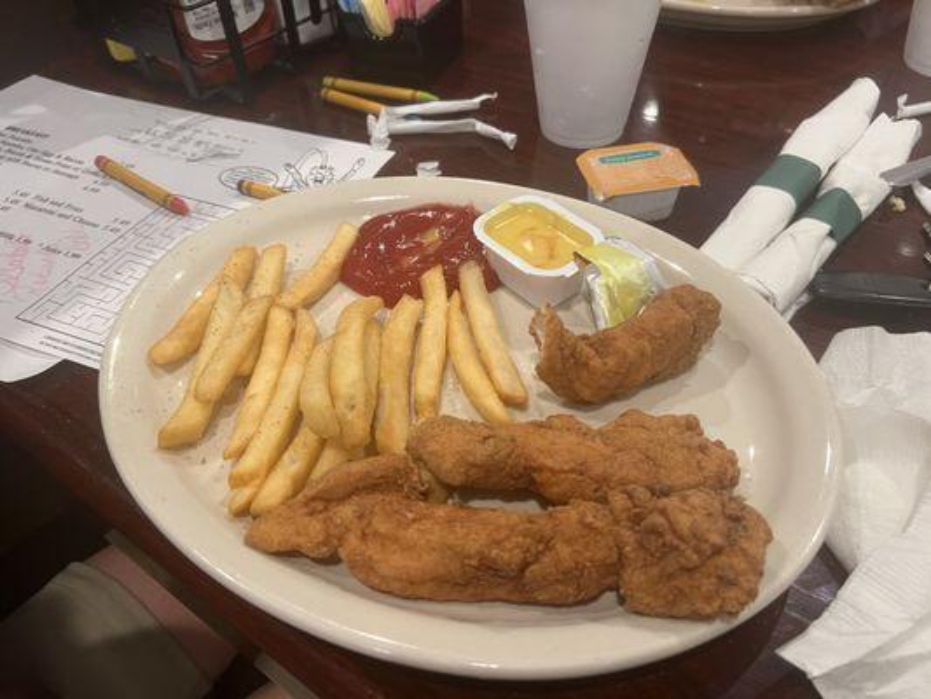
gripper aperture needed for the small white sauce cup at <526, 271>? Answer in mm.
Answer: The width across the small white sauce cup at <526, 271> works out to 45 millimeters.
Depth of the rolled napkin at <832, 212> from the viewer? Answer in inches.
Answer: The range from the camera to the rolled napkin at <832, 212> is 20.2 inches.
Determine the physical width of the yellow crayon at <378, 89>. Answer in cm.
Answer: The yellow crayon at <378, 89> measures 0.8 centimeters across.
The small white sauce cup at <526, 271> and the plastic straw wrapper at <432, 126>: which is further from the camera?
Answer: In terms of distance to the camera, between the small white sauce cup at <526, 271> and the plastic straw wrapper at <432, 126> the larger belongs to the plastic straw wrapper.
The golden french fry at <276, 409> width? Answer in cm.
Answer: To grasp the golden french fry at <276, 409>, the gripper must open about 1.2 centimeters.
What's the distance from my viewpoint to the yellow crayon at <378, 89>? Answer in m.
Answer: The z-distance from the camera to the yellow crayon at <378, 89> is 0.660 meters.
